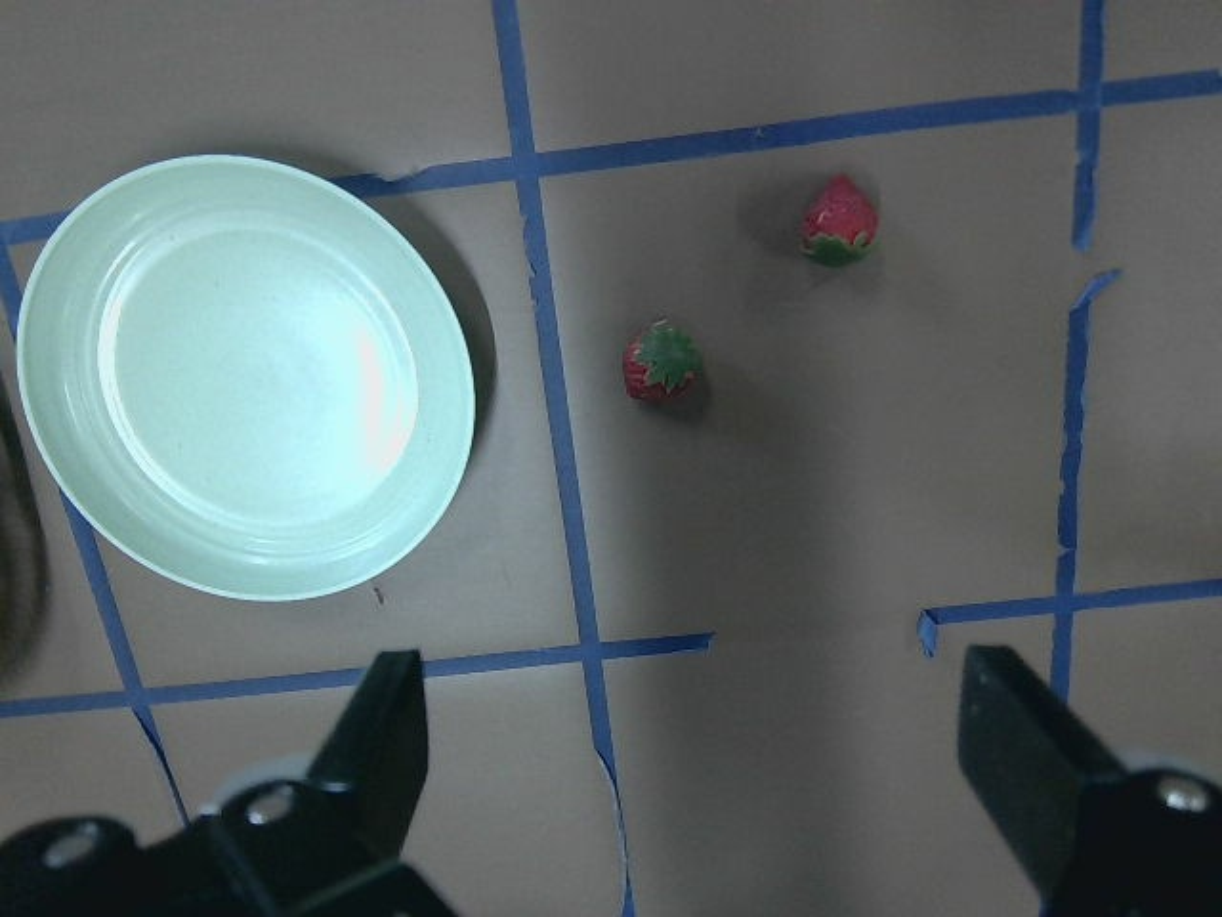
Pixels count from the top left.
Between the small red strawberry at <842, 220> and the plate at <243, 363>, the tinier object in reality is the small red strawberry.
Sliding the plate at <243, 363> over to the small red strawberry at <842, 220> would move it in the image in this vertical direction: up.
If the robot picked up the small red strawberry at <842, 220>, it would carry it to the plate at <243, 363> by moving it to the left in the frame.
